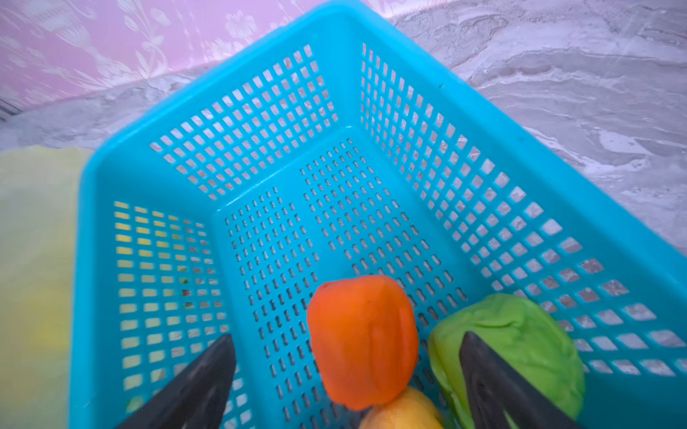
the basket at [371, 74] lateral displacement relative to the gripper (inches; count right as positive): +1
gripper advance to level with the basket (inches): 7
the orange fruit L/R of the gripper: right
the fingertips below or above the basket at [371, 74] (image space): below
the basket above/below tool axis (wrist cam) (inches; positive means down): -4
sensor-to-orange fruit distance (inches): 5
